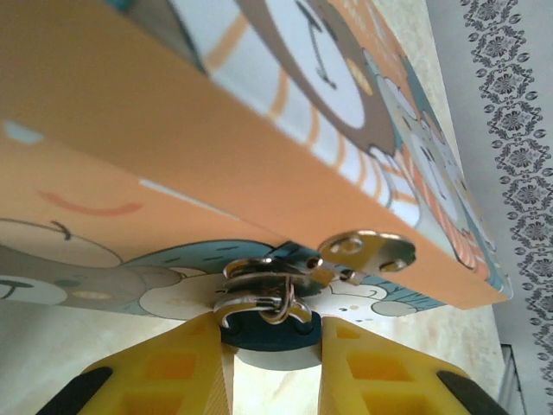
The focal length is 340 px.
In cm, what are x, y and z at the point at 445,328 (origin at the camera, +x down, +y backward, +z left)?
(12.5, -35.5, -18.4)

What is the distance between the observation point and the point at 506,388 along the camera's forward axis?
0.512 m

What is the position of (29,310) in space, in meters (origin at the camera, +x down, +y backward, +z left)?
(0.029, -0.097, 0.070)

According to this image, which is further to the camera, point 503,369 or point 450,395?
point 503,369

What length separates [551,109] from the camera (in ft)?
1.647

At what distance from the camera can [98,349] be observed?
10.9 centimetres

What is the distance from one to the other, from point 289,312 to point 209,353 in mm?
19

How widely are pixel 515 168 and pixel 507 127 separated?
0.217 feet

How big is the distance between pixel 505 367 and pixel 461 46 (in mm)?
522

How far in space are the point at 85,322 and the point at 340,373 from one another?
0.085 meters

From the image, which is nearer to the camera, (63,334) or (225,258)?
(225,258)

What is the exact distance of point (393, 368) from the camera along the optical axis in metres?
0.071

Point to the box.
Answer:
(174, 138)

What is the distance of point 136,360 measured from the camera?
6.8 centimetres

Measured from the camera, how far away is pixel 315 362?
0.087 metres

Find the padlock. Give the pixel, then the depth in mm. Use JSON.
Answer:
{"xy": [271, 335], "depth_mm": 80}

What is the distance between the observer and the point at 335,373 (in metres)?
0.065

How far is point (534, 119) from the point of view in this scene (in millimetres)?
515
